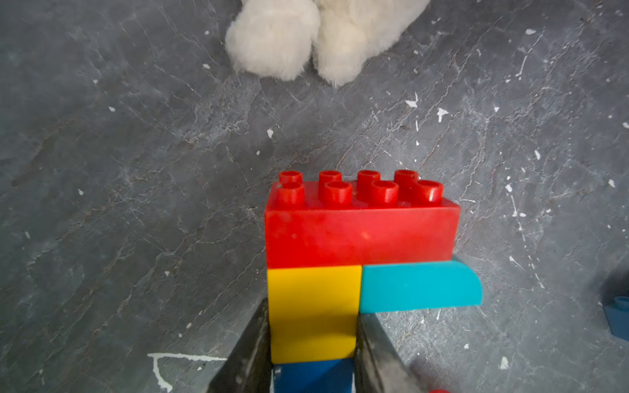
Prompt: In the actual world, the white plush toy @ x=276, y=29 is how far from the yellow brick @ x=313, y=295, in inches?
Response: Estimated: 4.8 inches.

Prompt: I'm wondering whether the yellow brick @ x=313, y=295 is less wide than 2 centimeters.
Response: No.

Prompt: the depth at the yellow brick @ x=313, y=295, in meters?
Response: 0.074 meters from the camera.

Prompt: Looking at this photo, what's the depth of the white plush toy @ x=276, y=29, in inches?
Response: Roughly 4.6 inches.

